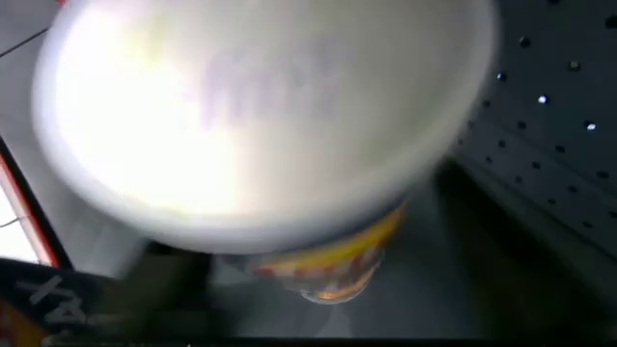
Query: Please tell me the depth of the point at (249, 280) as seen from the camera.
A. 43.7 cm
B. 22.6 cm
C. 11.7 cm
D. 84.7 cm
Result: B. 22.6 cm
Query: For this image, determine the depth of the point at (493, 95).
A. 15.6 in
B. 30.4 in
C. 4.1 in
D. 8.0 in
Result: D. 8.0 in
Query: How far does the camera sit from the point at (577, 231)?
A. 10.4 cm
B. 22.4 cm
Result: B. 22.4 cm
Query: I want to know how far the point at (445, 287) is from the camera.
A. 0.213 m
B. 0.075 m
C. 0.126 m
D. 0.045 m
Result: A. 0.213 m
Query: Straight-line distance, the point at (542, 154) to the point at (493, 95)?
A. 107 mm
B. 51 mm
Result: B. 51 mm
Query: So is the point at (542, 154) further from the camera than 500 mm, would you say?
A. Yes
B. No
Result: B. No
